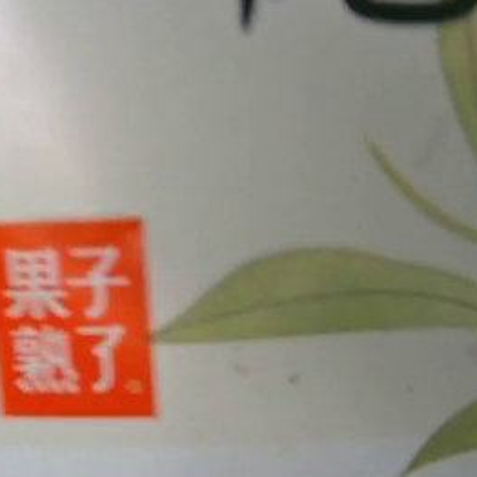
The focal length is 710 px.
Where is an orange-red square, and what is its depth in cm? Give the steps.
Pixel: (66, 281)
Edges: (61, 223), (74, 416)
Apparent size = sqrt((74 - 61)^2 + (416 - 223)^2) = 193 px
True size: about 1.5 cm
Depth = focal length * true size / apparent size = 710 * 1.5 / 193 = 5.5 cm
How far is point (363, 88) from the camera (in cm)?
5.4
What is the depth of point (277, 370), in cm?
5.7
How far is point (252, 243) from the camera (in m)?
0.06
